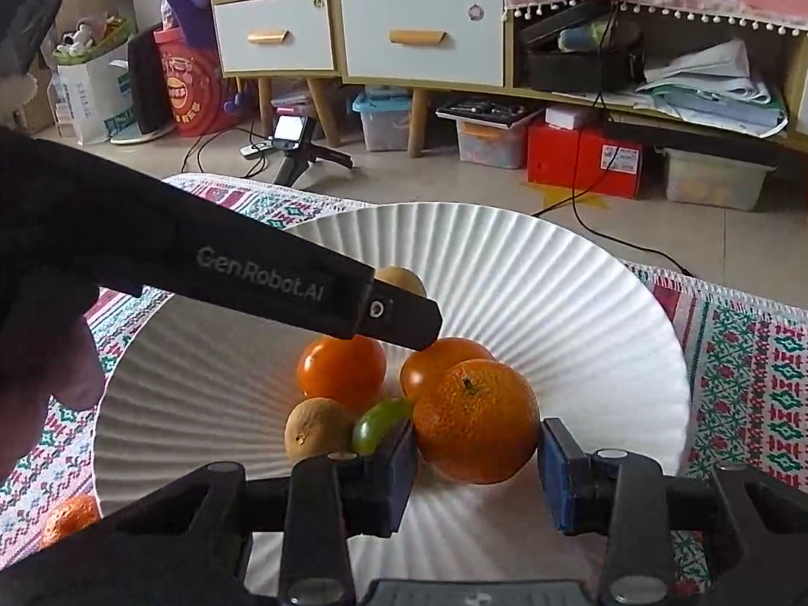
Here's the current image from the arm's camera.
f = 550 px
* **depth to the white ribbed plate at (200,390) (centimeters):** 19.5
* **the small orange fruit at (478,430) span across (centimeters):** 3.2
